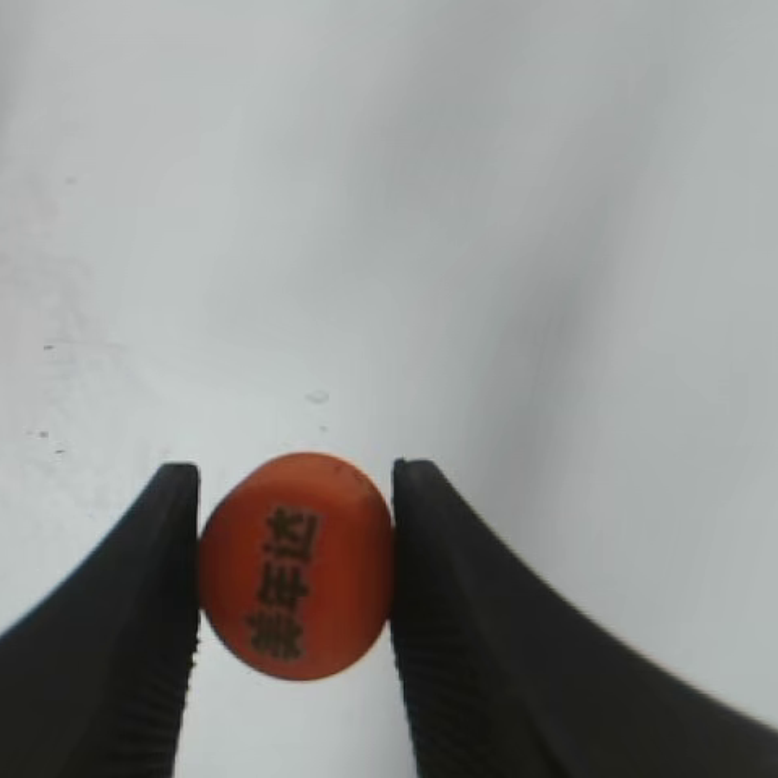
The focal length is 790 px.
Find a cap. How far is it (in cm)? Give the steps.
Position in the image: (295, 563)
Edges: (295, 453), (295, 681)
Span in the image = 681 − 453 = 228 px
Physical span ≈ 3.2 cm
Depth = focal length × physical span / span in the image = 790 × 3.2 / 228 = 11.1 cm
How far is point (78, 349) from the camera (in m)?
0.33
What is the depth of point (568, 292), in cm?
32.4
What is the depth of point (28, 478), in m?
0.33
